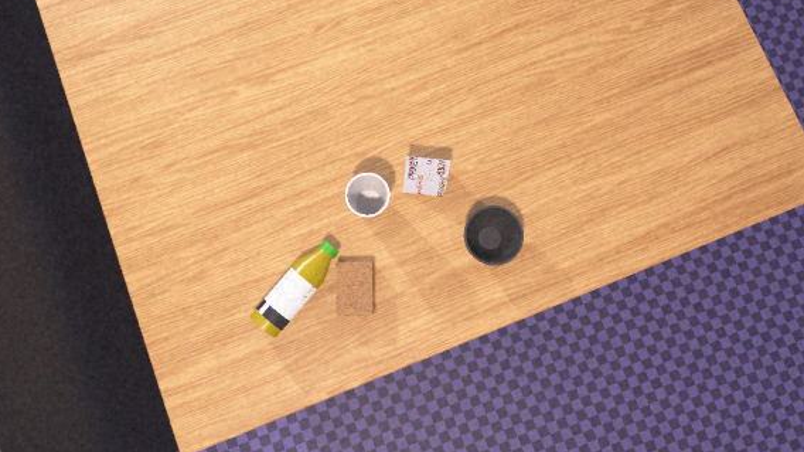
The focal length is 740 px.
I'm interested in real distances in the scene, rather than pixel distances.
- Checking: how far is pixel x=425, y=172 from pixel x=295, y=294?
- About 28 cm.
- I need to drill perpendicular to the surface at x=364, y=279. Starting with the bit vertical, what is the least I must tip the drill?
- About 1°.
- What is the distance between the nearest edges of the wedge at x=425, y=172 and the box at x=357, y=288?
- About 12 cm.
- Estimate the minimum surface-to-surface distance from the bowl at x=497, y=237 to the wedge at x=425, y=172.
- About 6 cm.
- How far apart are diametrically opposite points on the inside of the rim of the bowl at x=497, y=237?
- About 9 cm.
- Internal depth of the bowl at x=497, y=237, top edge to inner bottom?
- About 5 cm.
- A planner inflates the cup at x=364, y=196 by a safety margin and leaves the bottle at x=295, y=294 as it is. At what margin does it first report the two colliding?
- About 6 cm.
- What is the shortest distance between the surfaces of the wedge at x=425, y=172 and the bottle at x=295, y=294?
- About 14 cm.
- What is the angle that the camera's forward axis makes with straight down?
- About 6°.
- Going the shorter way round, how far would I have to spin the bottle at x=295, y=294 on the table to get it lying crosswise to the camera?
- About 50°.
